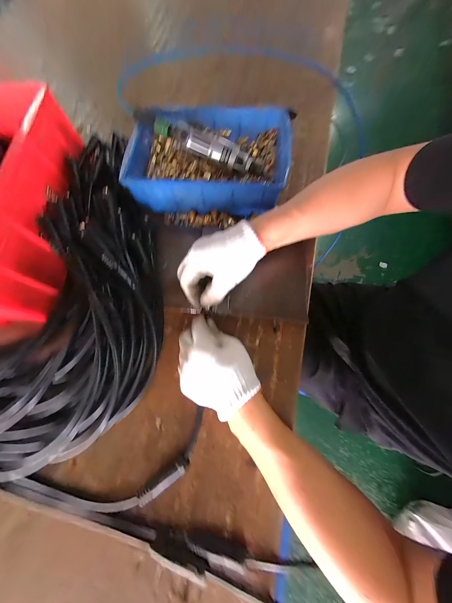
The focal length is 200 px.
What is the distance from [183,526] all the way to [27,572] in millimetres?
198

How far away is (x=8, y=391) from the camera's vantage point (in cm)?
29.4

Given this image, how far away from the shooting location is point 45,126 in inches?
13.50

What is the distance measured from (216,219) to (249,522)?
0.475m

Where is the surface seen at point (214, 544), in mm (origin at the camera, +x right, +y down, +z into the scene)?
(-14, 298, 243)

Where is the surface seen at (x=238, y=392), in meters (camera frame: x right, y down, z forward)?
(0.015, 0.112, 0.243)

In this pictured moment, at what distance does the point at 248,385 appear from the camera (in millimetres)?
246

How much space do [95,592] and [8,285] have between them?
1.343ft

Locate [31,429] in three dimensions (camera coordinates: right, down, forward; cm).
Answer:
(-27.7, 18.3, 28.2)

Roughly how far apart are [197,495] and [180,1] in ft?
6.356

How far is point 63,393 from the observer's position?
30.3cm

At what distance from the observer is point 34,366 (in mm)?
313

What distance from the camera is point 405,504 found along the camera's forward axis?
80.3cm

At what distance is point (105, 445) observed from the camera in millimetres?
289

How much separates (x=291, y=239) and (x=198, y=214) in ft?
0.647

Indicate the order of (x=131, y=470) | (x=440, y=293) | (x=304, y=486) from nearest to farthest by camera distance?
(x=304, y=486)
(x=440, y=293)
(x=131, y=470)

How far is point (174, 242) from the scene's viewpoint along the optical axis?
375 millimetres

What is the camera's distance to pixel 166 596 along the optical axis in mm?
241

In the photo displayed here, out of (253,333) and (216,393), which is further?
(253,333)

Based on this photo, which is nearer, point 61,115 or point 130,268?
point 130,268

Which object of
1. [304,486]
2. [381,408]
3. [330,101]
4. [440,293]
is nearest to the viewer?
[304,486]

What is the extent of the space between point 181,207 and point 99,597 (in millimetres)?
571

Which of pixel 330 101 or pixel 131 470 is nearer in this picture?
pixel 131 470
